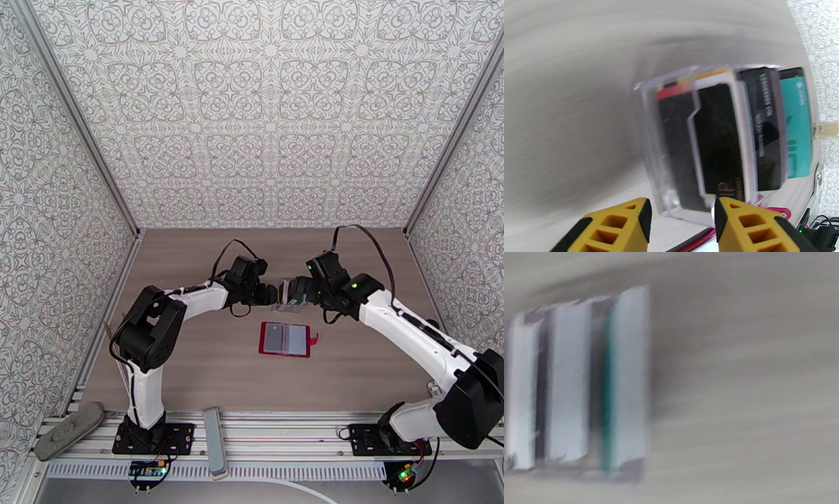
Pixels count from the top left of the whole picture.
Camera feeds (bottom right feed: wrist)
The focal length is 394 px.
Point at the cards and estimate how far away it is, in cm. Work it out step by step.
Location: (571, 396)
Opposite edges: (566, 462), (570, 303)
Apparent size = √((570 − 566)² + (462 − 303)²) = 159 px
Real size ≈ 8.7 cm
Depth = focal length × real size / apparent size = 394 × 8.7 / 159 = 21.6 cm
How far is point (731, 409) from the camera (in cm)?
25.0
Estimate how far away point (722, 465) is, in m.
0.248
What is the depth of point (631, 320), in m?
0.189
